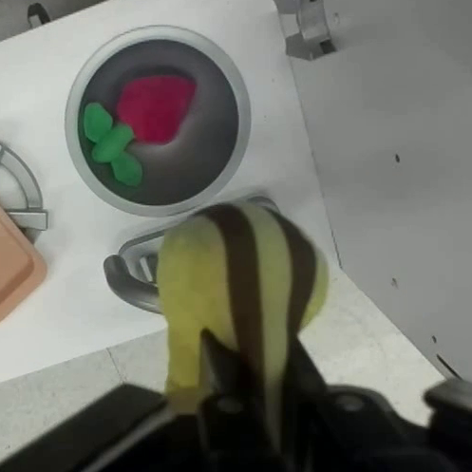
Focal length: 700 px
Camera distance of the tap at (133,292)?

51.8 cm, roughly.

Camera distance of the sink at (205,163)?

64.5 cm, roughly.

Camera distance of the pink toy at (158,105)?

63.3 cm, roughly.

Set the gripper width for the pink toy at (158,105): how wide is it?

About 6.1 cm across.

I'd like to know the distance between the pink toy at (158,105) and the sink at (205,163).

Around 6.8 cm.

